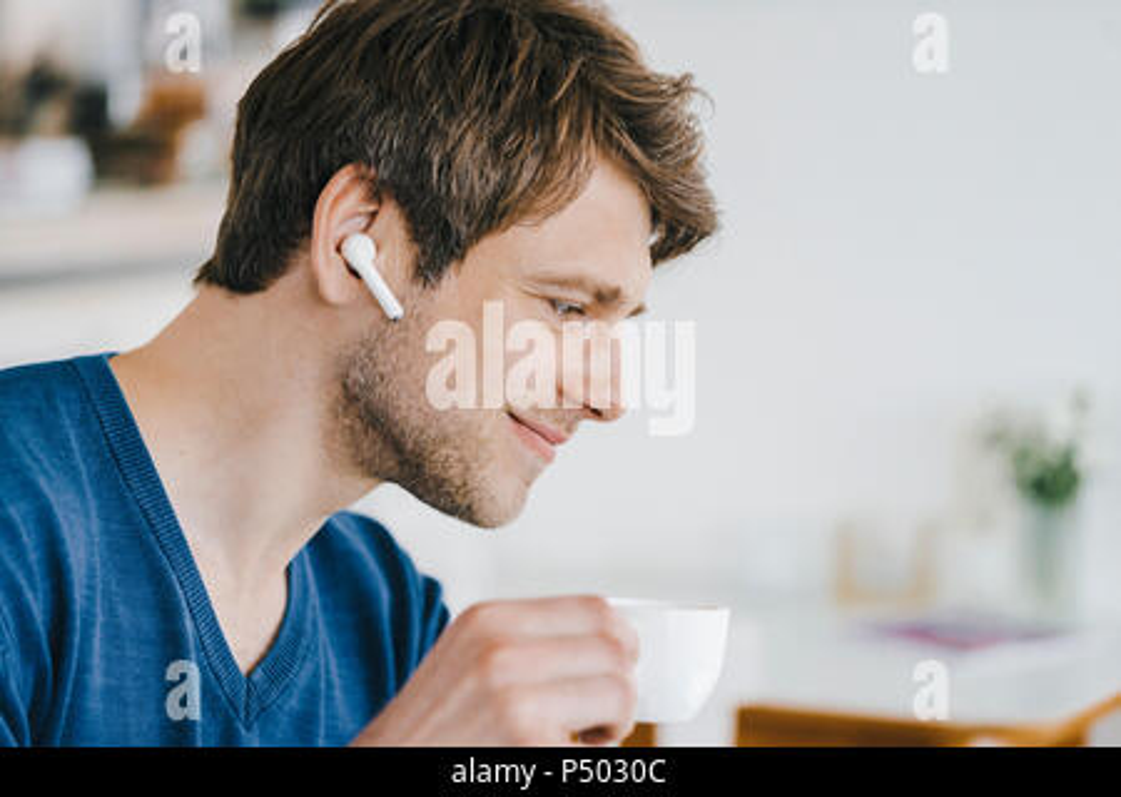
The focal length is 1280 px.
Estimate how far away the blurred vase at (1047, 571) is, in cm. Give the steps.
Edges: (1051, 505), (1049, 624)
Actual size ≈ 17.2 cm
Size in the image = √((1051 - 1049)² + (624 - 505)²) = 119 px
Distance = focal length · actual size / size in the image = 1280 · 17.2 / 119 = 185.0 cm
